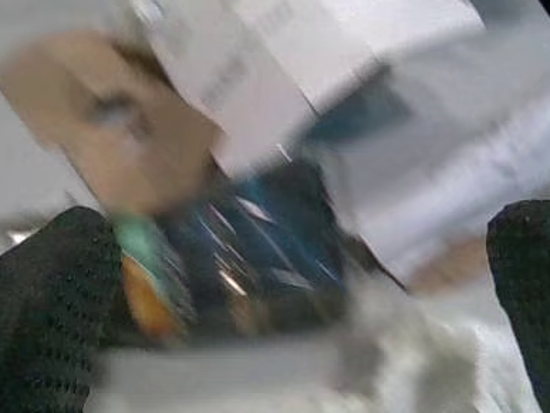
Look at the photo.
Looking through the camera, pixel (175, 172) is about 21.7cm away.
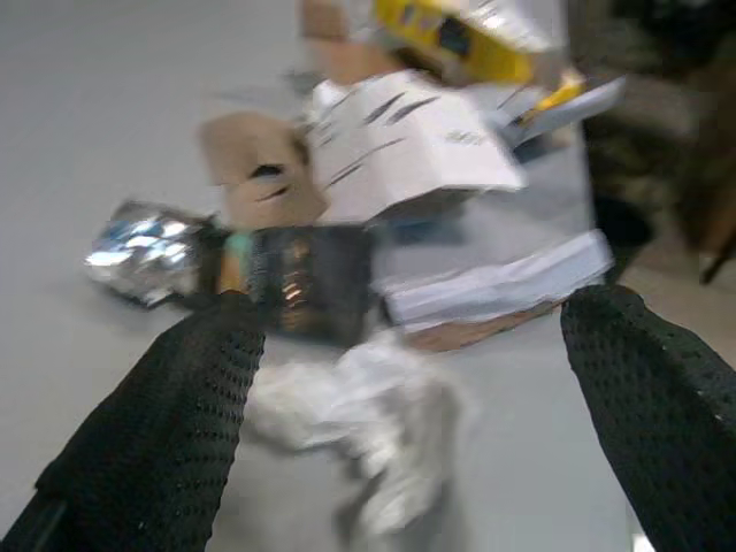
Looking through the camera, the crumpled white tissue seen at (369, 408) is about 16.9cm away.
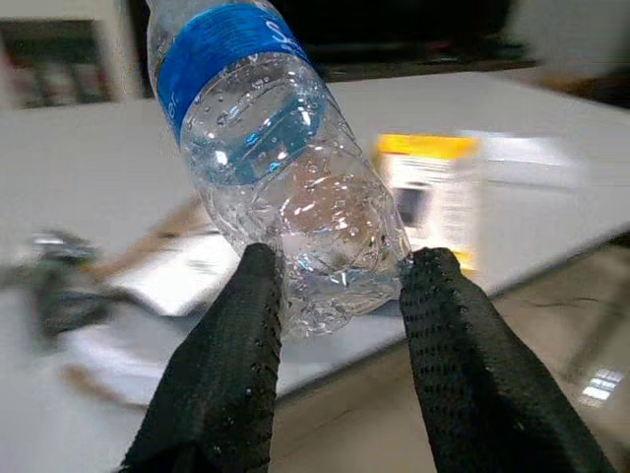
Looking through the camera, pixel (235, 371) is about 6.1cm away.
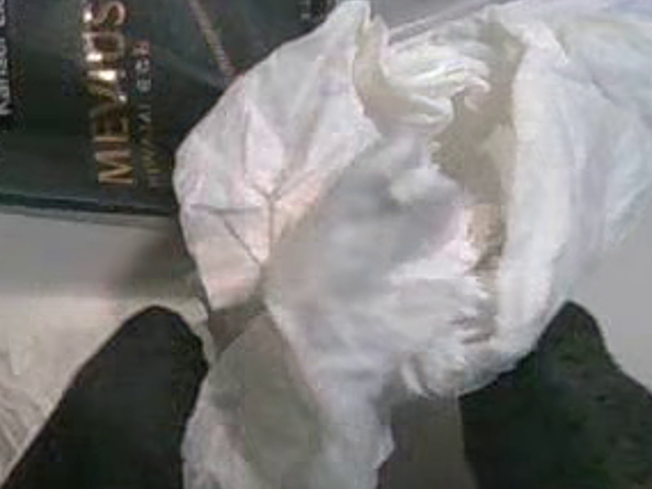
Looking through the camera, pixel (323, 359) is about 7.7cm away.
